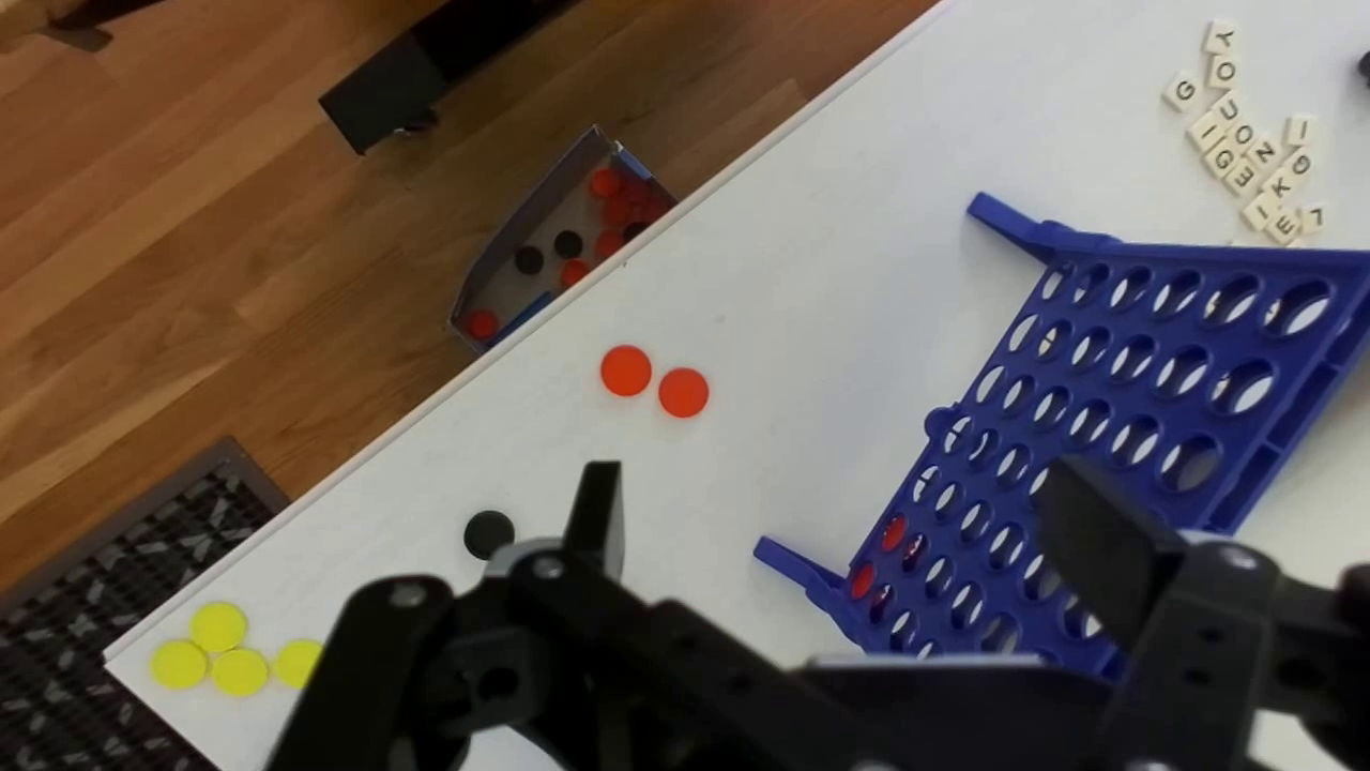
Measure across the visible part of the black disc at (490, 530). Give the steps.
Actual span: about 3.3 cm
Edges: (466, 547), (508, 518)
Span in the image = sqrt((508 - 466)^2 + (547 - 518)^2) = 51 px
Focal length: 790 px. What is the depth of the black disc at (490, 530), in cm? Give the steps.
Distance = focal length * actual span / span in the image = 790 * 3.3 / 51 = 51.1 cm
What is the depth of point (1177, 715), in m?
0.077
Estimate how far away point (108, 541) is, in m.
1.131
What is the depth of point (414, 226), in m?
1.069
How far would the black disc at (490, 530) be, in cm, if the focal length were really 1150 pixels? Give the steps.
Distance = focal length * actual span / span in the image = 1150 * 3.3 / 51 = 74.4 cm
